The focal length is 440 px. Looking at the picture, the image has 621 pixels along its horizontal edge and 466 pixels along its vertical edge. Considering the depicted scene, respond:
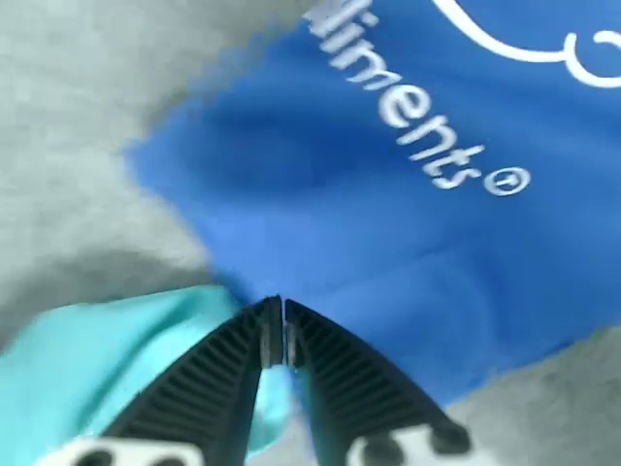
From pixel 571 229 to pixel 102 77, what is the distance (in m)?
0.162

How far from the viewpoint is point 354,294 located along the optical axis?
166 millimetres

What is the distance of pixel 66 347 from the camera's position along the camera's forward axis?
0.476ft

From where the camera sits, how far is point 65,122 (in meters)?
0.144

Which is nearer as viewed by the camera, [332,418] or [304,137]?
[332,418]

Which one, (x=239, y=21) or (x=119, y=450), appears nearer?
(x=119, y=450)

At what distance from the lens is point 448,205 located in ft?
0.513

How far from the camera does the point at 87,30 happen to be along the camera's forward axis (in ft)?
0.435

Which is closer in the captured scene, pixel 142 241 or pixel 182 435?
pixel 182 435

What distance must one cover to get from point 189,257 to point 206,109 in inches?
2.13

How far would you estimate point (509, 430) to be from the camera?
0.610ft

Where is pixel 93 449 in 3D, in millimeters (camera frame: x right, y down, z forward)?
(-34, 36, 72)

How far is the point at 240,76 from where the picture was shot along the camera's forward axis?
0.139 m

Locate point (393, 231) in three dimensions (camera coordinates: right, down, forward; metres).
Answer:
(0.033, 0.001, 0.159)

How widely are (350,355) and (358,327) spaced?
0.209ft

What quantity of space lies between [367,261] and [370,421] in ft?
0.274

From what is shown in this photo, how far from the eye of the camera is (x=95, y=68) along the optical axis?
13.7 centimetres

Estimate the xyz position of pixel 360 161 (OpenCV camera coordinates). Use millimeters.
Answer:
(20, -23, 151)

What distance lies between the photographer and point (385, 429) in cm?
8.1

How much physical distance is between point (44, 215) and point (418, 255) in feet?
0.442
